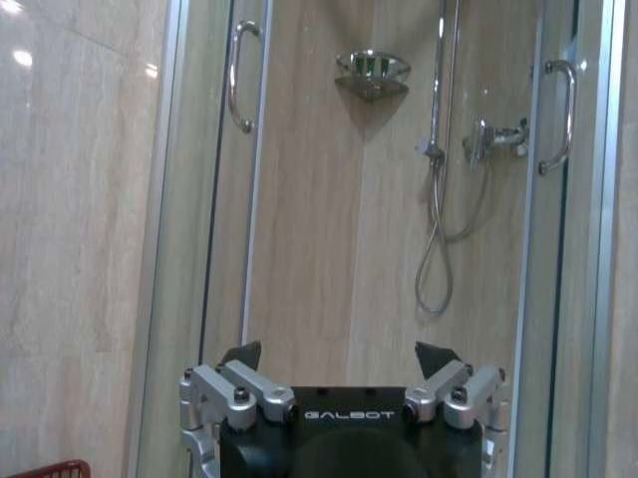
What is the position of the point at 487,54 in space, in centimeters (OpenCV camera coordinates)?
(56.3, -48.7, 111.6)

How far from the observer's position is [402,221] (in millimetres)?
1292

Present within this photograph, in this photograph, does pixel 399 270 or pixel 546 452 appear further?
pixel 399 270

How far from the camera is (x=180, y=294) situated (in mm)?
953

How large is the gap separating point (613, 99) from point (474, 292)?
20.46 inches

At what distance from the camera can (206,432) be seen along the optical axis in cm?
15.0

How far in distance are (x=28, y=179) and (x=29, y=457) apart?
0.496 meters

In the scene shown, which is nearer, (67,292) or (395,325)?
(67,292)

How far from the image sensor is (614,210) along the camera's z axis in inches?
32.11

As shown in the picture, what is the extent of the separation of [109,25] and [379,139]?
3.267 feet

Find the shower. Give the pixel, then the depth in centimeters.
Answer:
(339, 363), 139.9 centimeters

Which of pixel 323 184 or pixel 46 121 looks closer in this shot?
pixel 46 121

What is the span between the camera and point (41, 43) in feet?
2.509

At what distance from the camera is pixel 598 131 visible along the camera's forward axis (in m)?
0.847

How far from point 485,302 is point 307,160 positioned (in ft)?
2.411

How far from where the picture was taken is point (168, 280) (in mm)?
923

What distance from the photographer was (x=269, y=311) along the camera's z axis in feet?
3.863

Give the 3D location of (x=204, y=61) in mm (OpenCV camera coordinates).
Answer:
(-364, -417, 988)
